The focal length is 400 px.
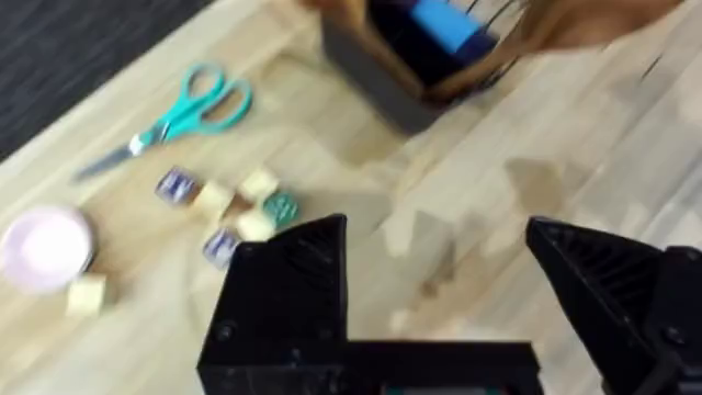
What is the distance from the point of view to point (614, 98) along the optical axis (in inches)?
19.38

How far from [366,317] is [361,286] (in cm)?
3.2

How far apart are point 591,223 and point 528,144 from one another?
0.116 meters

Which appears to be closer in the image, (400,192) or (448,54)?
(448,54)

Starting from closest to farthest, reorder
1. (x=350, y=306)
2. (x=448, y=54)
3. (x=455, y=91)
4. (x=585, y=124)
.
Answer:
(x=455, y=91), (x=448, y=54), (x=350, y=306), (x=585, y=124)

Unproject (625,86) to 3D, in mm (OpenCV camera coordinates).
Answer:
(346, -144, 497)

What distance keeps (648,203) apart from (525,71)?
0.697ft

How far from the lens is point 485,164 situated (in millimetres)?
462

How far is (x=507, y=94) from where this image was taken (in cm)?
48.0

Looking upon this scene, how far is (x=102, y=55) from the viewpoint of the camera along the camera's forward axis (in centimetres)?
138.2

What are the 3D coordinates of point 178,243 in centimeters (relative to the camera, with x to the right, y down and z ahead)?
(-17.8, 4.4, 41.9)

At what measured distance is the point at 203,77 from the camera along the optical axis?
0.448m

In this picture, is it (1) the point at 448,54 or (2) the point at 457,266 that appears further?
(2) the point at 457,266

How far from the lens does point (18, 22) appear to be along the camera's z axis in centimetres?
137.6

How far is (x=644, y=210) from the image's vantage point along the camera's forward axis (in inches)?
18.47

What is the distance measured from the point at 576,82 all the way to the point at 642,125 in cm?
9.6

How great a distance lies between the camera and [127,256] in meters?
0.413
